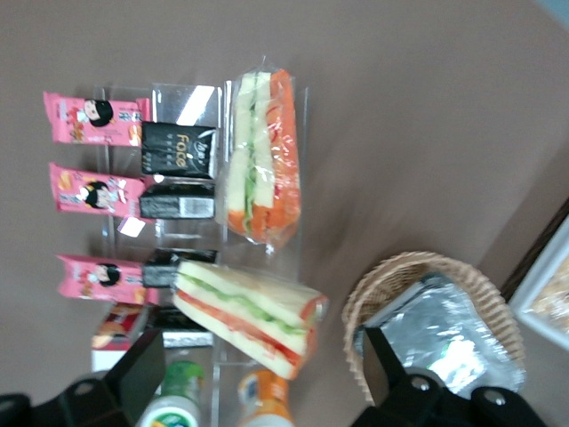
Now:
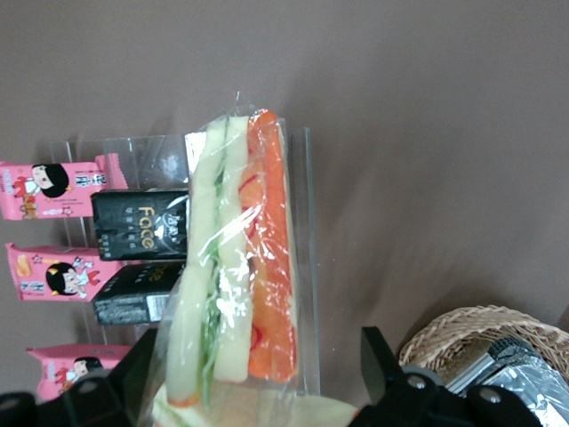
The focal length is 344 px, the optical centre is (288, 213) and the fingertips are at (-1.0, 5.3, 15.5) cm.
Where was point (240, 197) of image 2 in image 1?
[267, 118]
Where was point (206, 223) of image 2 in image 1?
[246, 130]
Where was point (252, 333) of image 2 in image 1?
[274, 191]
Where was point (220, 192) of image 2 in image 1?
[254, 114]
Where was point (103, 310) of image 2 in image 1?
[146, 205]
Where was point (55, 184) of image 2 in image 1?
[101, 117]
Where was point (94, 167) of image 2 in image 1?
[135, 106]
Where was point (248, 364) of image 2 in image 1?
[273, 201]
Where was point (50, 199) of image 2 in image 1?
[95, 128]
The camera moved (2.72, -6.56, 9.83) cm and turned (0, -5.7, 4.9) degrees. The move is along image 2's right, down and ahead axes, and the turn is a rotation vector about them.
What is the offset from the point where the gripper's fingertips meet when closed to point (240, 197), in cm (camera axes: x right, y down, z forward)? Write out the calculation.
In image 1: (267, 118)
Lens distortion: small
Corrected for the turn = (267, 118) rotated by (0, 5.7, -4.9) degrees = (293, 119)
Parallax in y = 119 − 197 = -78 px
Pixels from centre = 119 − 213 = -94 px
Depth = (focal length × move down − pixels from centre × move ahead) ÷ parallax = (344 × (-6.56) − (-94) × 9.83) ÷ (-78) = (-2256.64 − (-924.02)) ÷ (-78) = -1332.62 ÷ (-78) = 17.1 cm
Right of the camera = (x − centre x) × depth ÷ focal length = (240 − 288) × 17.1 ÷ 344 = -2.4 cm
Down from the camera = (y − centre y) × depth ÷ focal length = (197 − 213) × 17.1 ÷ 344 = -0.8 cm
Offset = (right, down, depth) − fingertips = (-2.4, -0.8, 17.1) − (-1.0, 5.3, 15.5) = (-1.4, -6.1, 1.6) cm
Between the fingers? no
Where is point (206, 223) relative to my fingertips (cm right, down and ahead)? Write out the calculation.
In image 1: (246, 130)
Lens distortion: small
Corrected for the turn = (246, 130) rotated by (0, 5.7, -4.9) degrees = (274, 133)
Parallax in y = 133 − 223 = -90 px
Pixels from centre = 133 − 213 = -80 px
Depth = (focal length × move down − pixels from centre × move ahead) ÷ parallax = (344 × (-6.56) − (-80) × 9.83) ÷ (-90) = (-2256.64 − (-786.4)) ÷ (-90) = -1470.24 ÷ (-90) = 16.3 cm
Right of the camera = (x − centre x) × depth ÷ focal length = (206 − 288) × 16.3 ÷ 344 = -3.9 cm
Down from the camera = (y − centre y) × depth ÷ focal length = (223 − 213) × 16.3 ÷ 344 = 0.5 cm
Offset = (right, down, depth) − fingertips = (-3.9, 0.5, 16.3) − (-1.0, 5.3, 15.5) = (-2.9, -4.8, 0.8) cm
Between the fingers? no
